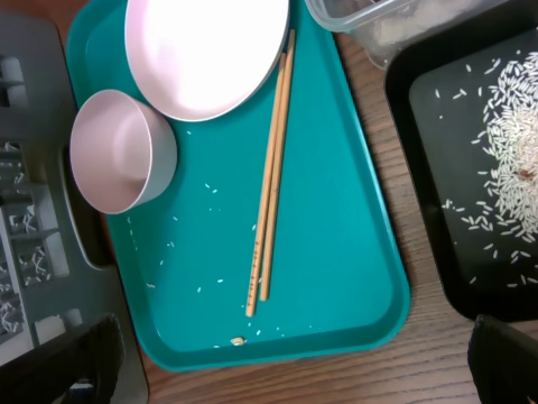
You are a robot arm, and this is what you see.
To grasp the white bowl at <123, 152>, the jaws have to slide left.
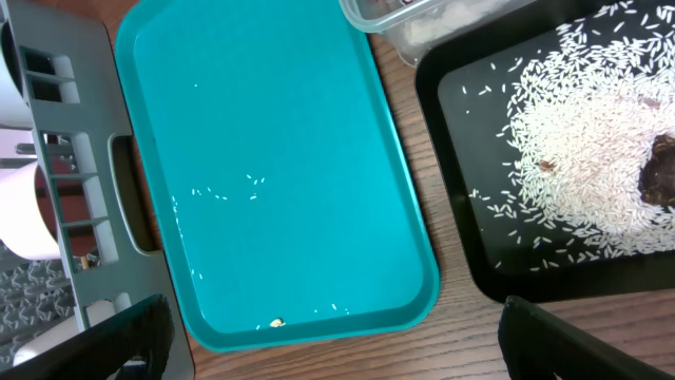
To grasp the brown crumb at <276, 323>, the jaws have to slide left.
